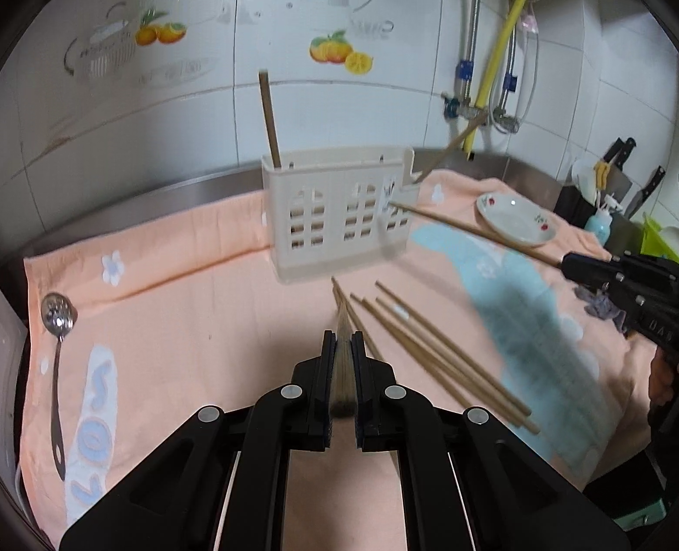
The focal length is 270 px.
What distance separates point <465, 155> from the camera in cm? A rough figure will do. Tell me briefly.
About 48 cm from the camera.
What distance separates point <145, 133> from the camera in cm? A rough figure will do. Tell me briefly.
About 23 cm from the camera.
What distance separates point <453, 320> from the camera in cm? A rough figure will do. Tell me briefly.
About 29 cm from the camera.
